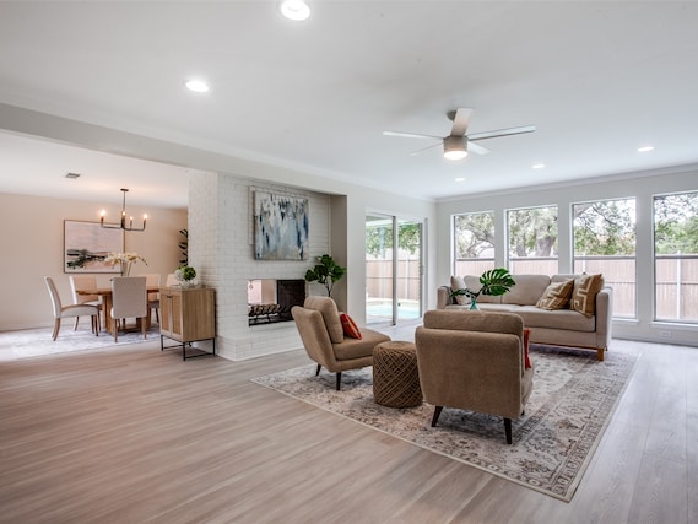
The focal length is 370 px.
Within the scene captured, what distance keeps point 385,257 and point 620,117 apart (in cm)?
418

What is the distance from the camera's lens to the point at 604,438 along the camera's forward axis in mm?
2448

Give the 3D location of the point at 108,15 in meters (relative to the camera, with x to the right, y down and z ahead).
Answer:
(-1.35, -1.39, 2.15)

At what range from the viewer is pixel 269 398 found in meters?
3.32

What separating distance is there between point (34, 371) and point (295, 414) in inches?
135

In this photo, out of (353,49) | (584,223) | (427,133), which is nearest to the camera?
(353,49)

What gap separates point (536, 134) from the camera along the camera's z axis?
394 centimetres

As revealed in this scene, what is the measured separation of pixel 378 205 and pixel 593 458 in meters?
4.97

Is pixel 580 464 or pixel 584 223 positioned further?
pixel 584 223

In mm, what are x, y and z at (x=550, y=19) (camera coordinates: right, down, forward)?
(1152, -1388, 2083)

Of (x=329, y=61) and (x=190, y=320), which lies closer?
(x=329, y=61)

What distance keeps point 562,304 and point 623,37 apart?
11.8 ft

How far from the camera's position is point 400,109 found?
3379mm

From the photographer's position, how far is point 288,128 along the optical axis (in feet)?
12.8

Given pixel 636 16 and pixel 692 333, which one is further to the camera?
pixel 692 333

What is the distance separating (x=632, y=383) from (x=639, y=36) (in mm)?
3062

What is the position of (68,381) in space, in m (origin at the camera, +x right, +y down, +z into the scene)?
(-2.89, 1.23, 3.96)

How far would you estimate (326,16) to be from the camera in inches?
83.1

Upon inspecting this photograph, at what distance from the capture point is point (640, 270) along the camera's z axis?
549 centimetres

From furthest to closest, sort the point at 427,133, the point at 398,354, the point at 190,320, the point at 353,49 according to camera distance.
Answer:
the point at 190,320 > the point at 427,133 > the point at 398,354 > the point at 353,49

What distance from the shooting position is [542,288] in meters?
5.64

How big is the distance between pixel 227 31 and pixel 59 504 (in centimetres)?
271

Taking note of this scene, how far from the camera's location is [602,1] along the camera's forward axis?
194 centimetres
